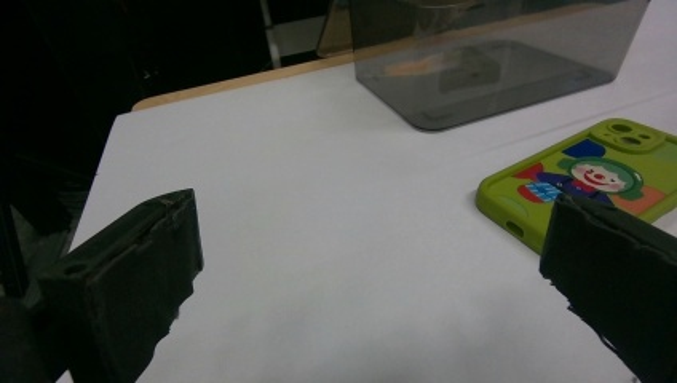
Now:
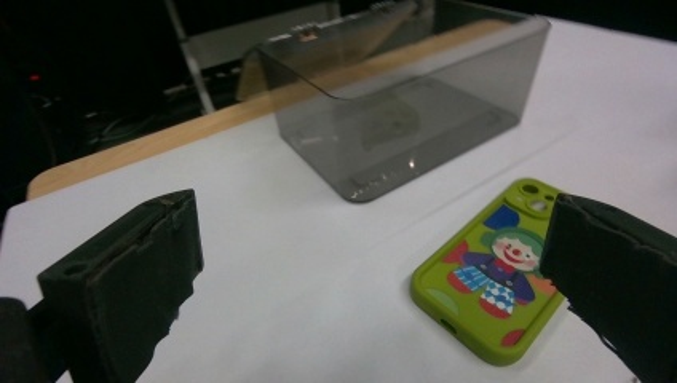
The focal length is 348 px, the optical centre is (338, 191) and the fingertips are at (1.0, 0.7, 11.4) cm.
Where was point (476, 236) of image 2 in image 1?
[553, 161]
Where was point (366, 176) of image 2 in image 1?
[439, 112]
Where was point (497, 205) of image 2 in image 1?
[580, 138]
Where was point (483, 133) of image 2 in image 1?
[570, 86]
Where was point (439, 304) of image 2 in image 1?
[508, 206]
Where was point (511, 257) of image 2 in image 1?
[592, 180]
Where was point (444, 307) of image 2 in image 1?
[513, 209]
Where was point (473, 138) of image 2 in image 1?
[558, 87]
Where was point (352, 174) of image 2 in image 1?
[425, 110]
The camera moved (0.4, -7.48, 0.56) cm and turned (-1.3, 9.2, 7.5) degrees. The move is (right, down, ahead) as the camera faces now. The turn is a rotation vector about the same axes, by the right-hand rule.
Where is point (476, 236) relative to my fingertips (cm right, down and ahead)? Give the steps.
In image 1: (553, 161)
Lens distortion: small
Without the rotation = (553, 161) rotated by (1.3, -9.2, -7.5) degrees = (477, 133)
Shift in y = 133 - 236 = -103 px
Pixels from centre = 133 - 191 = -58 px
Depth = (focal length * move down - pixels from centre * move ahead) / shift = (348 * (-7.48) - (-58) * 0.56) / (-103) = (-2603.04 - (-32.48)) / (-103) = -2570.56 / (-103) = 25.0 cm
Right of the camera = (x - centre x) * depth / focal length = (476 - 338) * 25.0 / 348 = 9.9 cm
Down from the camera = (y - centre y) * depth / focal length = (236 - 191) * 25.0 / 348 = 3.2 cm
Offset = (right, down, depth) - fingertips = (9.9, 3.2, 25.0) - (1.0, 0.7, 11.4) = (8.9, 2.5, 13.6) cm
Would closing now pinch that exact spot? no
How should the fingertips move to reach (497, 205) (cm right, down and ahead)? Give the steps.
In image 1: (580, 138)
Lens distortion: small
Without the rotation = (580, 138) rotated by (1.3, -9.2, -7.5) degrees = (497, 110)
Shift in y = 110 - 205 = -95 px
Pixels from centre = 110 - 191 = -81 px
Depth = (focal length * move down - pixels from centre * move ahead) / shift = (348 * (-7.48) - (-81) * 0.56) / (-95) = (-2603.04 - (-45.36)) / (-95) = -2557.68 / (-95) = 26.9 cm
Right of the camera = (x - centre x) * depth / focal length = (497 - 338) * 26.9 / 348 = 12.3 cm
Down from the camera = (y - centre y) * depth / focal length = (205 - 191) * 26.9 / 348 = 1.1 cm
Offset = (right, down, depth) - fingertips = (12.3, 1.1, 26.9) - (1.0, 0.7, 11.4) = (11.3, 0.4, 15.5) cm
Would closing now pinch that exact spot? no
